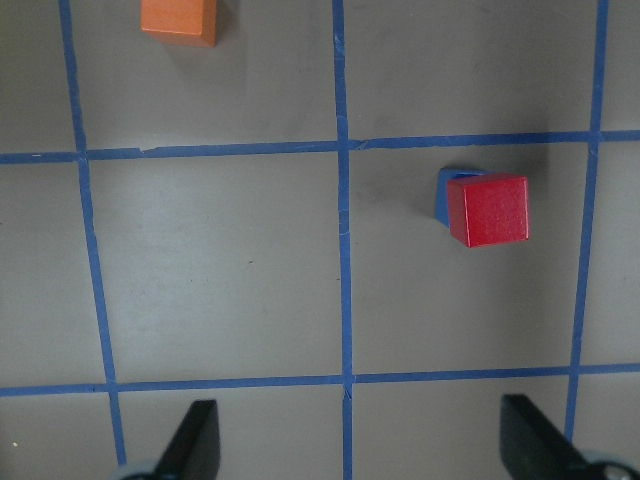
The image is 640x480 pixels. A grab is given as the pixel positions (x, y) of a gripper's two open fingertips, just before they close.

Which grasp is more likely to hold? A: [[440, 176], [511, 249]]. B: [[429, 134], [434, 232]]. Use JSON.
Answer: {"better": "A", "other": "slips"}

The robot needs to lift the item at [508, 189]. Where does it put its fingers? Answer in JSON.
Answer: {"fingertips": [[478, 158], [479, 254]]}

